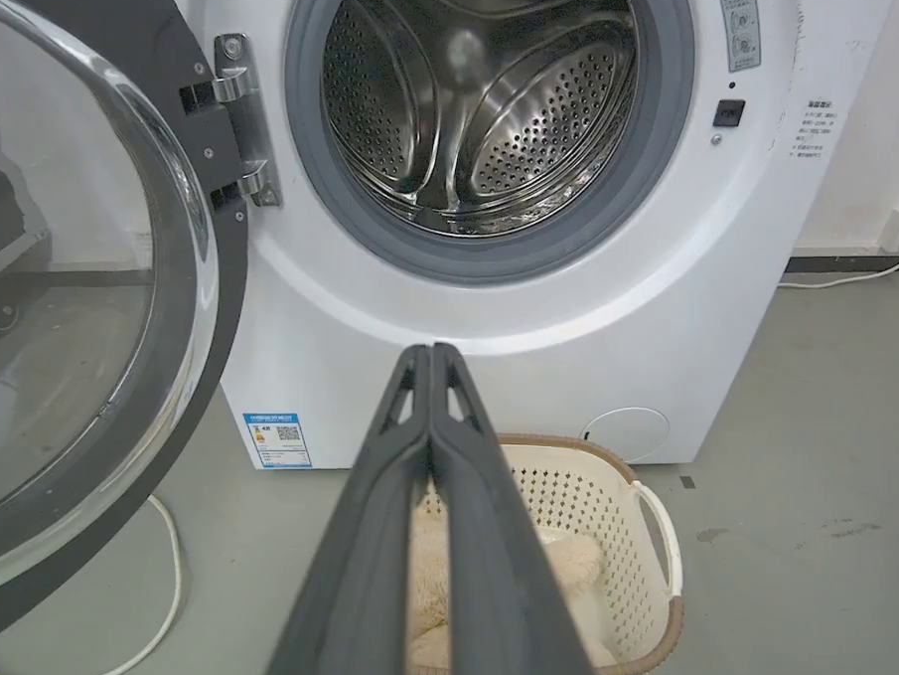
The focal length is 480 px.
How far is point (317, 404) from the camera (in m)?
0.588
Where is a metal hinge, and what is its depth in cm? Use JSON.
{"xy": [237, 95], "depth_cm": 38.3}
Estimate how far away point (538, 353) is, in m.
0.539
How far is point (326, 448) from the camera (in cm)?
64.0
